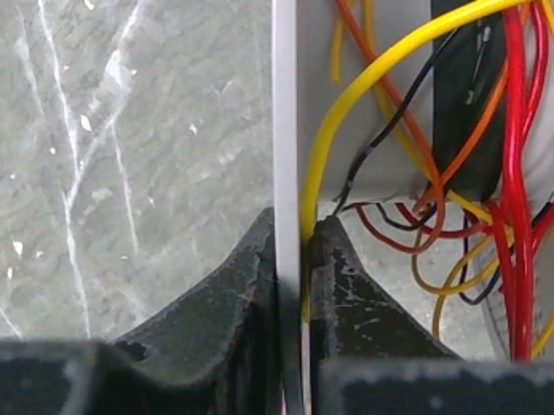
**what depth is pixel 280,296 at
1. 0.05 metres
2. 0.11 metres**
2. 0.11 metres

**Pixel 229,219 is how far from the camera?
1. 0.31 metres
2. 0.57 metres
3. 0.09 metres
4. 0.17 metres**
1. 0.31 metres

**Say which is more distant from the camera: pixel 340,23 or pixel 165,171.
1. pixel 165,171
2. pixel 340,23**
1. pixel 165,171

**Need the closer of pixel 63,399 and pixel 80,53 to the camera.
1. pixel 80,53
2. pixel 63,399**
2. pixel 63,399

**How far off is pixel 15,292 from whoever took this picture?
1. 0.60 metres
2. 0.34 metres**
2. 0.34 metres

**Kindly provide the distance between pixel 340,23 and pixel 165,171.
1. 0.17 metres
2. 0.09 metres
3. 0.04 metres**
1. 0.17 metres

